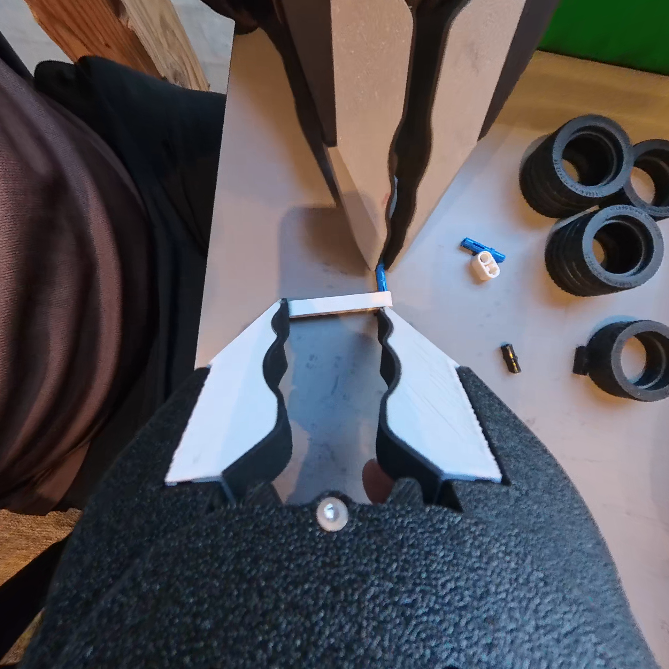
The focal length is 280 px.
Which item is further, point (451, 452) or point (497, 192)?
point (497, 192)

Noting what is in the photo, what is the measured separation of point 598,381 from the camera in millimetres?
154

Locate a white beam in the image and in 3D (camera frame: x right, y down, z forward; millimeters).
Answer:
(340,303), at (3, -16, 148)

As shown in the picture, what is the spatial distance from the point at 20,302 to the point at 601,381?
312mm

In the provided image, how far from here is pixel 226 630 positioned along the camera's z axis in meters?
0.039

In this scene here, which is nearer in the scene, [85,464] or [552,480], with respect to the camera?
[552,480]

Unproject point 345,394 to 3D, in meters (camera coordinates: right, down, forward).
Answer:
(0.006, 0.033, 0.153)

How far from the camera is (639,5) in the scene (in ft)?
0.436

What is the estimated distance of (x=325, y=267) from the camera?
15.5cm

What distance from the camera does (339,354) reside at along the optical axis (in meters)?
0.154

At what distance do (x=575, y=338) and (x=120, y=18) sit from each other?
863 mm

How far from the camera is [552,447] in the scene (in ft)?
0.512

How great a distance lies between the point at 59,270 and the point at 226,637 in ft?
0.680

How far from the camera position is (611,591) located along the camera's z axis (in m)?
0.046

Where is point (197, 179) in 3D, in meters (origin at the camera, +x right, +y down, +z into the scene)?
(-0.129, -0.146, 0.265)

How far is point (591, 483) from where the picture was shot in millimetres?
156

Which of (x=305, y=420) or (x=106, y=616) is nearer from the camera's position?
(x=106, y=616)

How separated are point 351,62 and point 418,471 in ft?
0.385

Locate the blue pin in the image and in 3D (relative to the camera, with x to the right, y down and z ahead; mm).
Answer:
(381, 280), at (25, -29, 151)
